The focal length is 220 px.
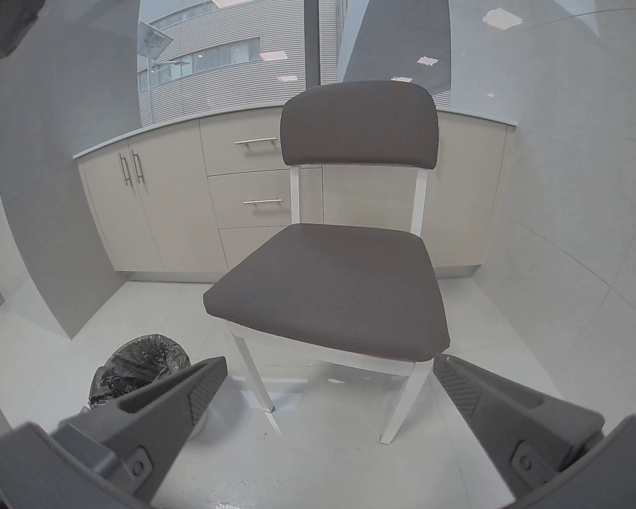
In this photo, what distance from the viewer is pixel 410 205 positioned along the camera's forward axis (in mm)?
812

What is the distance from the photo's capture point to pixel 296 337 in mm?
274

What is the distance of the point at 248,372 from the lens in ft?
1.44

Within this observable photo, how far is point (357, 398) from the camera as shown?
0.57 m

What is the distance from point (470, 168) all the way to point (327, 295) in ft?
2.69

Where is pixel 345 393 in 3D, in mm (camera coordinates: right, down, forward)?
(81, 421, 591)

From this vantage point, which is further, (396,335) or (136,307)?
(136,307)

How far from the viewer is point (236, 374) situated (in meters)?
0.66

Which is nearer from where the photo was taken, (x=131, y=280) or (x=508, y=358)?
(x=508, y=358)

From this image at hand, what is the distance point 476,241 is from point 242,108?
1.11 meters

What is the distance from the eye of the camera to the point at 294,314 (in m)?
0.28

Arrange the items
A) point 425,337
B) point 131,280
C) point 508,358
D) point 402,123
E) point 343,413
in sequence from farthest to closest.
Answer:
point 131,280, point 508,358, point 343,413, point 402,123, point 425,337

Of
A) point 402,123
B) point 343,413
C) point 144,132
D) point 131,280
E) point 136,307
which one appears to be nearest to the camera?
point 402,123

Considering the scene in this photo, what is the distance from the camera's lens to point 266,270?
1.270 ft

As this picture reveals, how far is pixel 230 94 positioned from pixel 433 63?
3.873ft

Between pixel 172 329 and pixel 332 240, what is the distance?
32.27 inches

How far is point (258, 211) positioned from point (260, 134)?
11.49 inches

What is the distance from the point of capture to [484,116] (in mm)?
612

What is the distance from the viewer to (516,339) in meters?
0.66

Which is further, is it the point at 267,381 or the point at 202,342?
the point at 202,342

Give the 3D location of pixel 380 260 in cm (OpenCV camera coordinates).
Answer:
(11.7, 1.2, 40.2)

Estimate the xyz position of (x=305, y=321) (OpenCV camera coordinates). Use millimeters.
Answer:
(-16, 84, 271)

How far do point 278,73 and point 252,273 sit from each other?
1.16 m
